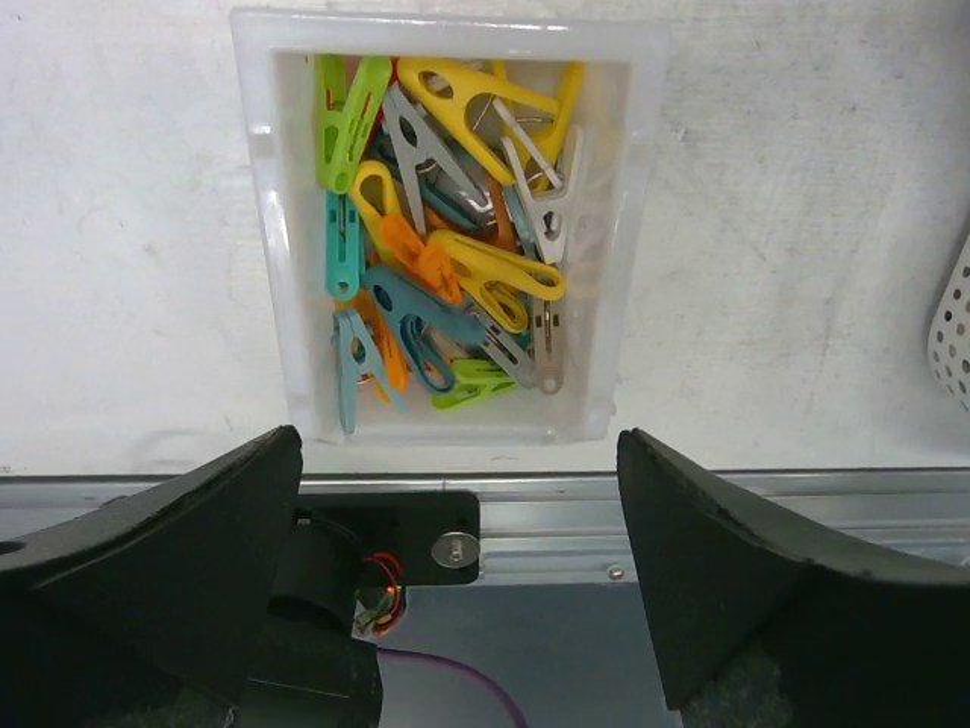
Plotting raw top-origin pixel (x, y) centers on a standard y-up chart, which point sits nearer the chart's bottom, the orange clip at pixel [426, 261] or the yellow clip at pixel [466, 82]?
The yellow clip.
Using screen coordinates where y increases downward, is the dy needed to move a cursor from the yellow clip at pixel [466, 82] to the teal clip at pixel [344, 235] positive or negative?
Positive.
